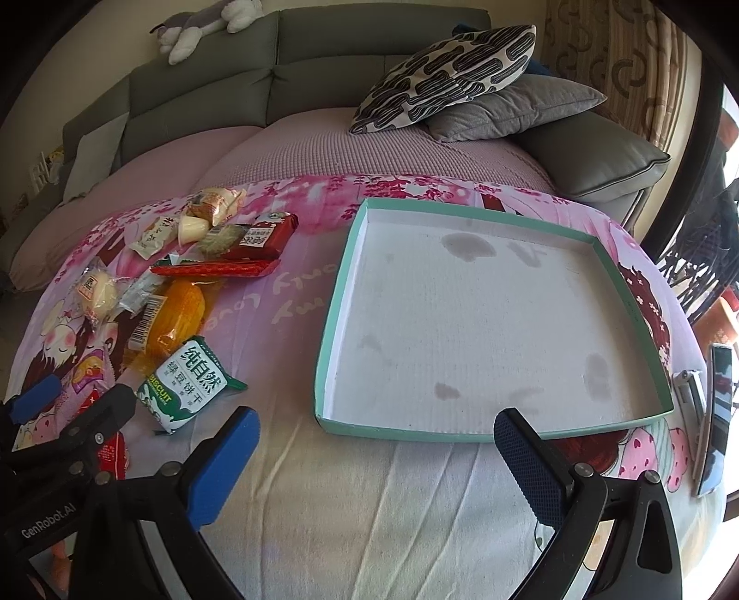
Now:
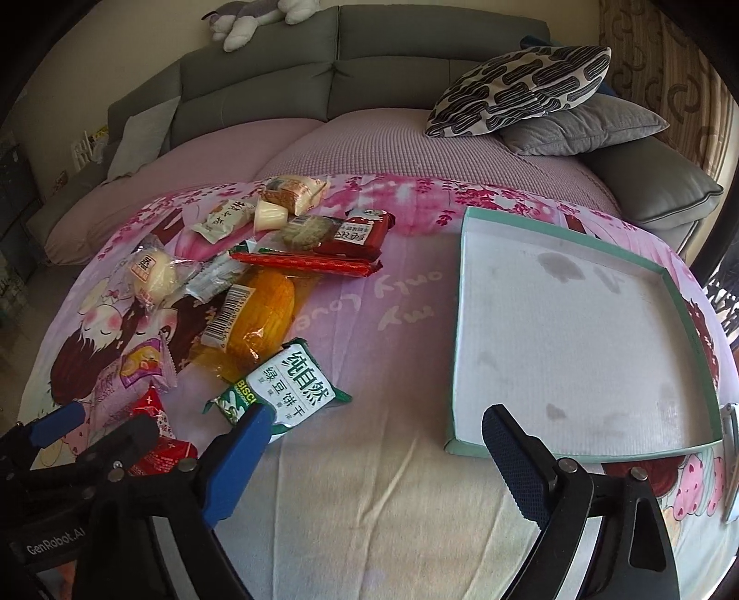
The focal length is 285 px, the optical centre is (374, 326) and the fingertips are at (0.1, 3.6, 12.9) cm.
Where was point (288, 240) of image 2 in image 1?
[203, 250]
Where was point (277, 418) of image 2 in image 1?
[181, 405]
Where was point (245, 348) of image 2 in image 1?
[159, 348]
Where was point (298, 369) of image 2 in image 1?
[194, 361]
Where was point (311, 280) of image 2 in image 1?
[218, 285]
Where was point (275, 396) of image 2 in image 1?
[178, 386]
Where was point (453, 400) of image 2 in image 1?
[323, 384]
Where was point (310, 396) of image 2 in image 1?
[205, 384]
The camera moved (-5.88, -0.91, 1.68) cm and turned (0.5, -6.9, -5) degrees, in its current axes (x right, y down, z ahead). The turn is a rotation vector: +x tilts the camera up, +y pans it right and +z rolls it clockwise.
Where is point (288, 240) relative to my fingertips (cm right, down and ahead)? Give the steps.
Match in image 1: (203, 250)
Lens distortion: too large to triangulate
Estimated depth ≈ 26.3 cm
Right of the camera ≈ -8.5 cm
Down from the camera ≈ -8.5 cm
From the fingertips = (right, down, depth) - fingertips = (-8.5, -8.5, 26.3) - (0.1, 3.6, 12.9) = (-8.6, -12.1, 13.4) cm
If I closed now, would that point be between the fingertips? no
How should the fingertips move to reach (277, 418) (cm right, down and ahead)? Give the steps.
Match in image 1: (181, 405)
Lens distortion: too large to triangulate
Estimated depth ≈ 15.1 cm
Right of the camera ≈ -5.6 cm
Down from the camera ≈ 5.3 cm
From the fingertips = (right, down, depth) - fingertips = (-5.6, 5.3, 15.1) - (0.1, 3.6, 12.9) = (-5.7, 1.7, 2.2) cm
If I closed now, would that point be between the fingertips? no
